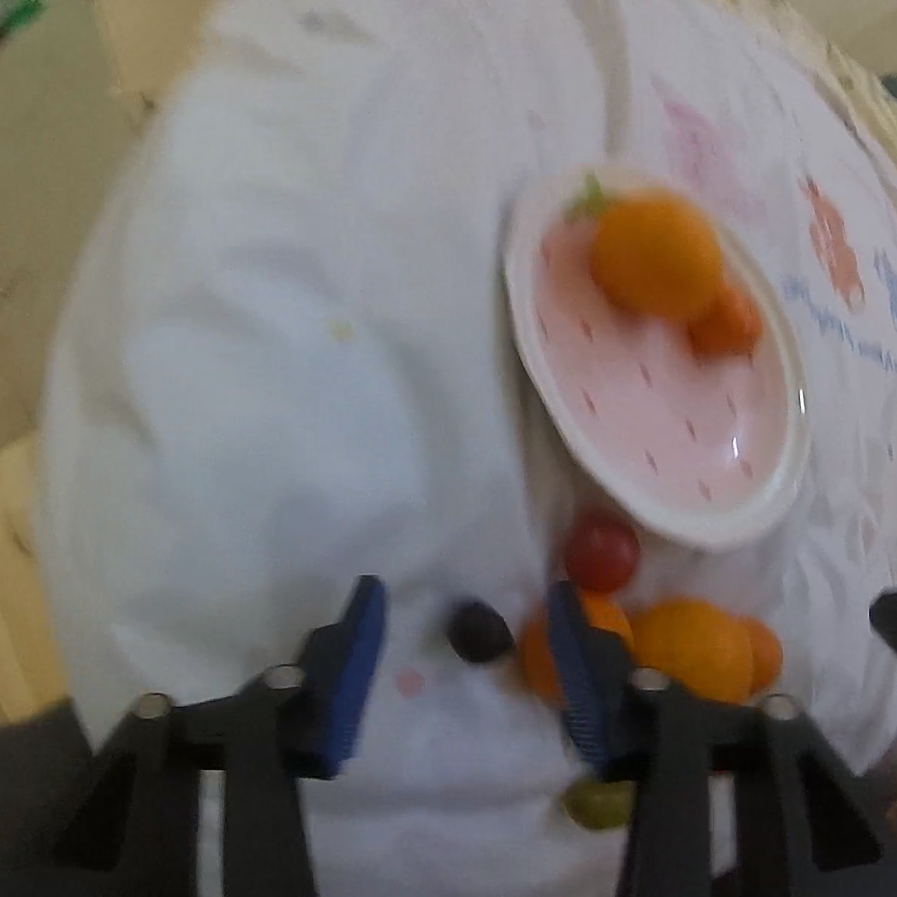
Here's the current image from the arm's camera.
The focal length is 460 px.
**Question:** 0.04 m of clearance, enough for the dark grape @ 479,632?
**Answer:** Yes.

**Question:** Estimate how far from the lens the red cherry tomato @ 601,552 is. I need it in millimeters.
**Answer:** 167 mm.

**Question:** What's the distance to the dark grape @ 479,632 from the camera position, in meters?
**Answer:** 0.147 m.

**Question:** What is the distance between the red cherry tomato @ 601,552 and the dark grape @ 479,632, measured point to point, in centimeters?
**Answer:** 5.5 cm.

